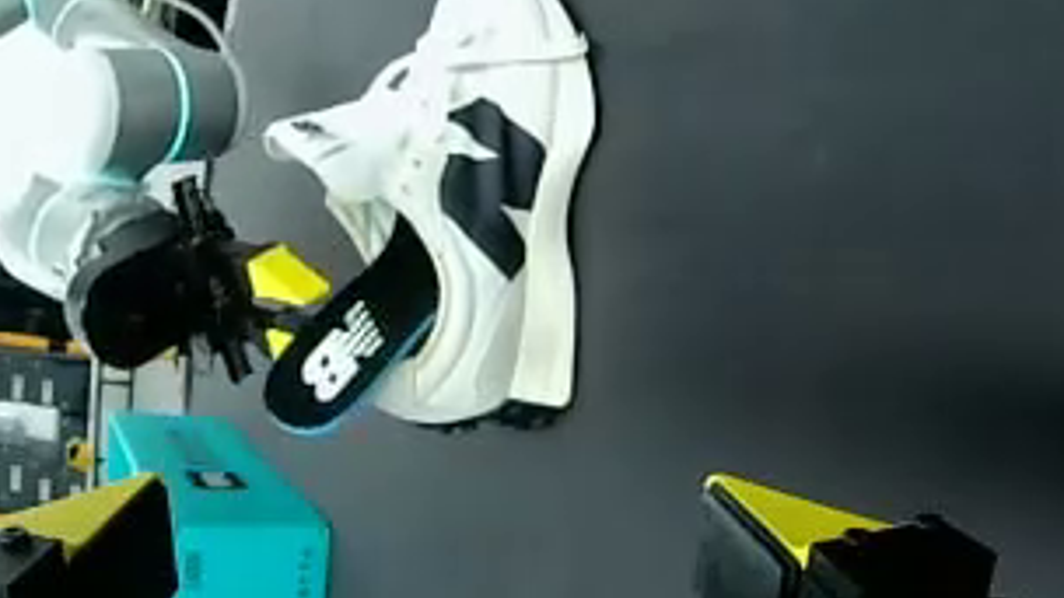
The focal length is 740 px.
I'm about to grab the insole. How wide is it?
approximately 48 millimetres
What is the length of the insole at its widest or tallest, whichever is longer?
approximately 116 millimetres
